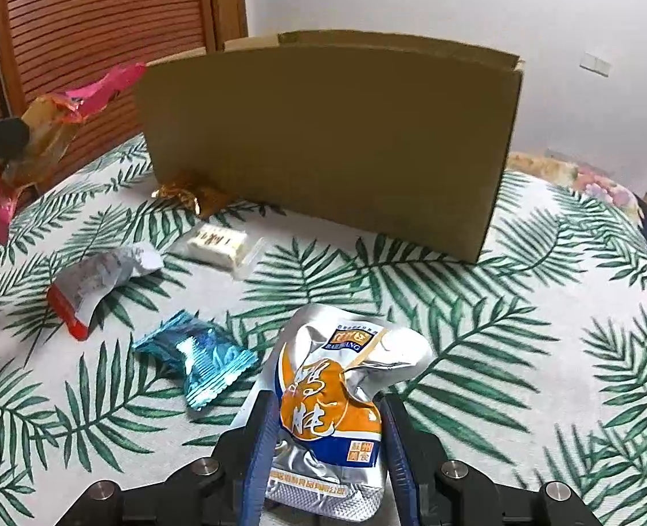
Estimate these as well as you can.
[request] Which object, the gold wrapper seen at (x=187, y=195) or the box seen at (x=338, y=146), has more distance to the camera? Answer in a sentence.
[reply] The gold wrapper lies farther out.
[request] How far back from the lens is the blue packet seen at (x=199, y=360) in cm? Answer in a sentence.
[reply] Its depth is about 14.8cm.
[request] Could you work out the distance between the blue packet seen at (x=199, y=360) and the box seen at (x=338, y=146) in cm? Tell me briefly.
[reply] Approximately 14.6cm.
